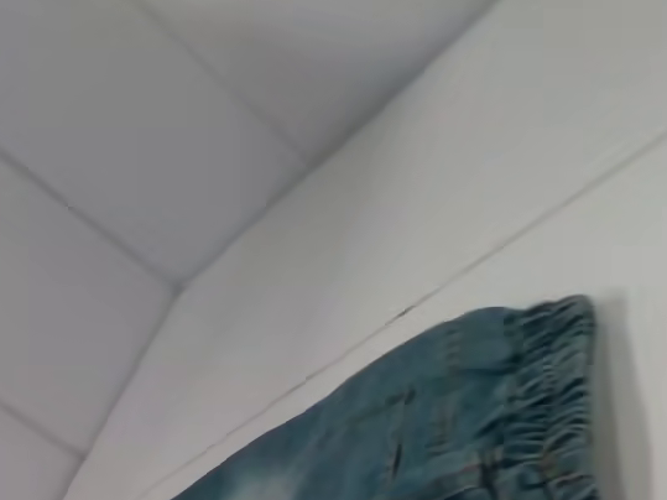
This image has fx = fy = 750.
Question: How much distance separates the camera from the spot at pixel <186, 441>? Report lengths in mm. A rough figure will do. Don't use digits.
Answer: Seven hundred eighty-seven millimetres.

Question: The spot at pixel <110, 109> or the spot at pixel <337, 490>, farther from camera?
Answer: The spot at pixel <110, 109>.

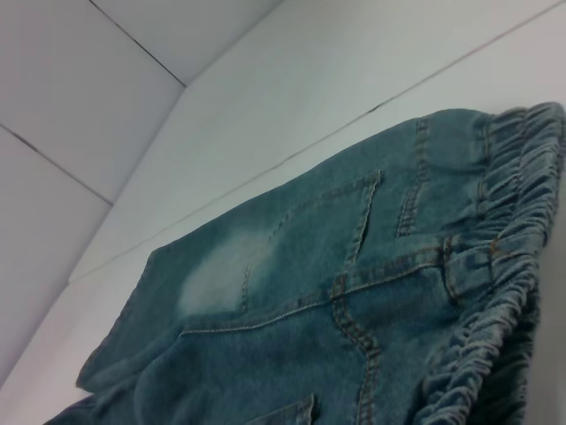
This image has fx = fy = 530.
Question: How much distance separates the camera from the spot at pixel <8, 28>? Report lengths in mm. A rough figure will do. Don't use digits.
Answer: One thousand twenty-nine millimetres.

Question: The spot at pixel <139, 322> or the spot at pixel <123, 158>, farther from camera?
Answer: The spot at pixel <123, 158>.

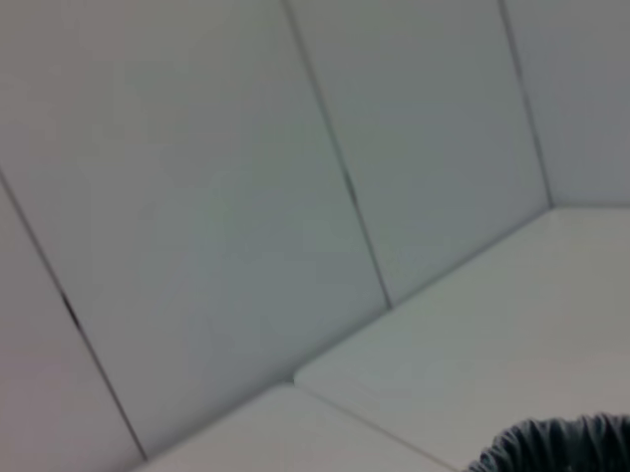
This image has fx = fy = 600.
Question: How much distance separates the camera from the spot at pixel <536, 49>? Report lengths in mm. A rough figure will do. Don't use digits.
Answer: Nine hundred twenty-eight millimetres.

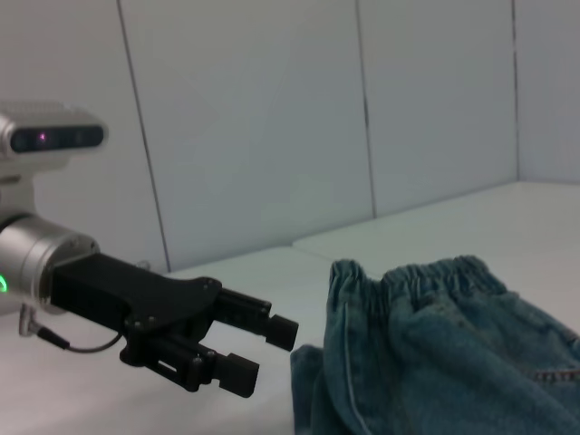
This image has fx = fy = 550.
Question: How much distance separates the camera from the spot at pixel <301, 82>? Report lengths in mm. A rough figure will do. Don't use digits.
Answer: Eight hundred ninety-seven millimetres.

